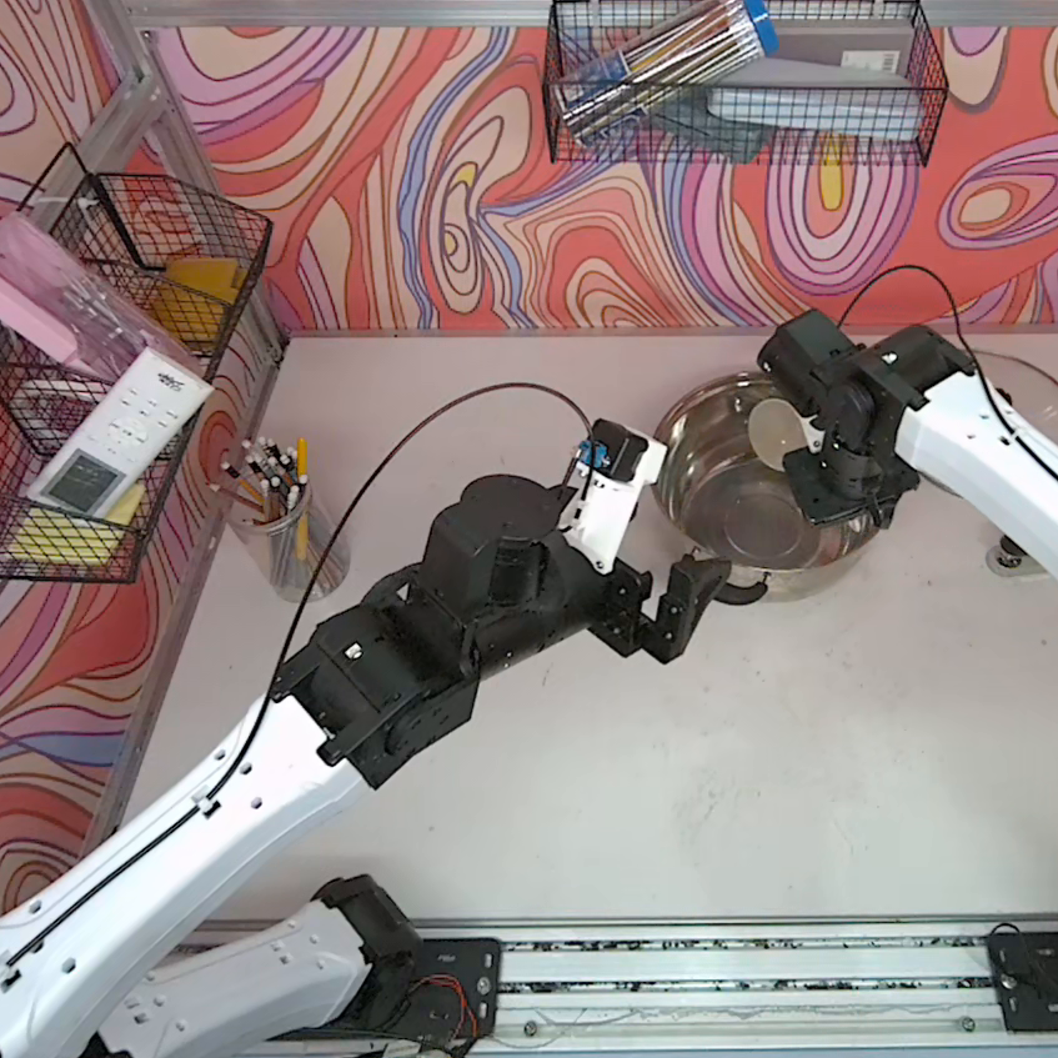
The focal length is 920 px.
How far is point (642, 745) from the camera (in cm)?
87.7
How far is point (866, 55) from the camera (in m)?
0.901
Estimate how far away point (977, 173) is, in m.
1.091
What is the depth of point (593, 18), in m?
0.901
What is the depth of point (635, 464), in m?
0.586
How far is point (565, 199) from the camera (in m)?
1.112
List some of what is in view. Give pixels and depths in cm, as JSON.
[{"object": "white grey box in basket", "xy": [822, 76], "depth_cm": 89.7}, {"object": "yellow object in basket", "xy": [192, 295], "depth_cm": 79.1}, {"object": "white calculator device", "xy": [145, 412], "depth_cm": 69.4}, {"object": "tube of pencils blue cap", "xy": [597, 103], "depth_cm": 82.2}, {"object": "pink box in basket", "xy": [45, 286], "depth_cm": 72.0}, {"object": "clear pen holder cup", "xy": [269, 499], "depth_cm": 87.4}]
